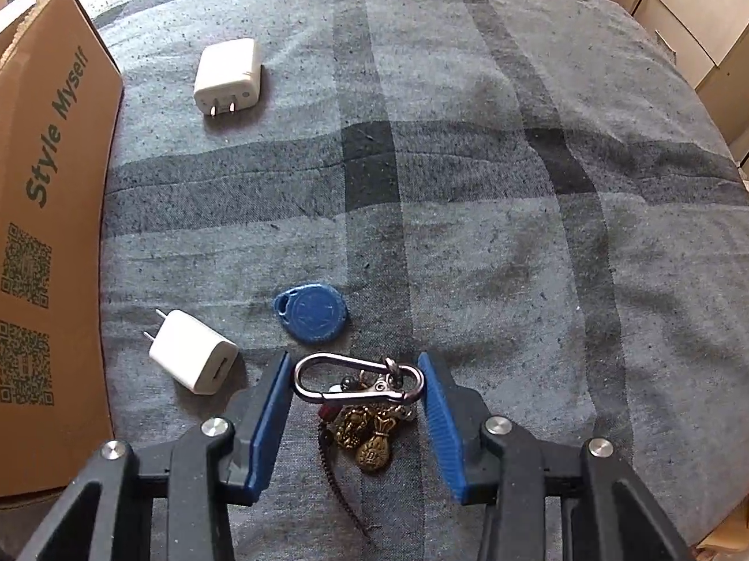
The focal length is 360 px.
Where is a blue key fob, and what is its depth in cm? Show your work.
Location: (310, 311)
Endpoints: (282, 324), (345, 303)
Size in pixels = √((345 − 282)² + (324 − 303)²) = 66 px
Actual size ≈ 3.0 cm
Depth = focal length × actual size / size in pixels = 360 × 3.0 / 66 = 16.4 cm
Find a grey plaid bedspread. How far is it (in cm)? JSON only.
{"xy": [467, 144], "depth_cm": 18.4}
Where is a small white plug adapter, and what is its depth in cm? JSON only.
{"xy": [191, 352], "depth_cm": 13.5}
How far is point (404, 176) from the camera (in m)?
0.177
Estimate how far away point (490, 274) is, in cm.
16.0
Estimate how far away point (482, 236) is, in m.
0.166
